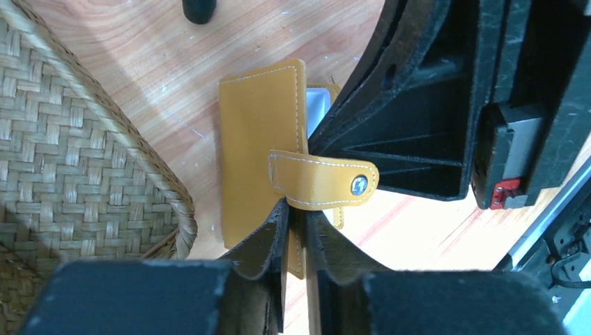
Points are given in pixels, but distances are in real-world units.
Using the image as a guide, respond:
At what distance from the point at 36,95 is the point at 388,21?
0.176 meters

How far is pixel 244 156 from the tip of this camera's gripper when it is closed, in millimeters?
39

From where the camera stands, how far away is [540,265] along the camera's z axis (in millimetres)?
324

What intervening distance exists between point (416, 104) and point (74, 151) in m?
0.174

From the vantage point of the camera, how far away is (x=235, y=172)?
0.170 m

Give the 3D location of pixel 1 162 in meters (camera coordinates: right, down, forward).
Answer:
(-0.152, -0.004, 0.151)

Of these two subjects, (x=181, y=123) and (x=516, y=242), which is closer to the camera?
(x=181, y=123)

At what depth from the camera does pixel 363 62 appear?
0.121 metres

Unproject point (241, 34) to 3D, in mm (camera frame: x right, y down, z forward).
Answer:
(-38, -87, 192)

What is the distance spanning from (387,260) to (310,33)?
0.185 meters

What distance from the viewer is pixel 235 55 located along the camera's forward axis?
0.192 meters

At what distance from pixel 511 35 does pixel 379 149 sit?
61 millimetres

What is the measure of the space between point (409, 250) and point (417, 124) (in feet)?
0.557

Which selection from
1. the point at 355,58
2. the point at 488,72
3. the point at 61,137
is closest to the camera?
the point at 488,72

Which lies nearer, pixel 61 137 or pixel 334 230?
pixel 334 230

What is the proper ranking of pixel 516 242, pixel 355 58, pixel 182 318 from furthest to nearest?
pixel 516 242, pixel 355 58, pixel 182 318

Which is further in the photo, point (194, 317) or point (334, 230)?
point (334, 230)

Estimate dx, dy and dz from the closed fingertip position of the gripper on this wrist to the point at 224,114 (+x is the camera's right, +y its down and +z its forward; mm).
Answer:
(-42, -49, 23)

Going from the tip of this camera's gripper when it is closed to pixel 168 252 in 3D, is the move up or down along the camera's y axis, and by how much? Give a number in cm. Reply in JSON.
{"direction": "down", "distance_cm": 3.1}

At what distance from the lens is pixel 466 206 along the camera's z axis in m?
0.276

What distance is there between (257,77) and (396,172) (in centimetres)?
7.9

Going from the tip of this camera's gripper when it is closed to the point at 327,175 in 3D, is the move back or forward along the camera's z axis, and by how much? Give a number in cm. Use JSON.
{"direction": "back", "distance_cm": 3.4}

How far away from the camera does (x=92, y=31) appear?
16.3cm

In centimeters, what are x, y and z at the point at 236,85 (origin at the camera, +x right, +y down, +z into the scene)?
(-3.4, -4.5, 15.9)

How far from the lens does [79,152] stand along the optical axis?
0.163 m

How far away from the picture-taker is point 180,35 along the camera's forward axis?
179 millimetres

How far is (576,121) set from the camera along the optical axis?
0.078m
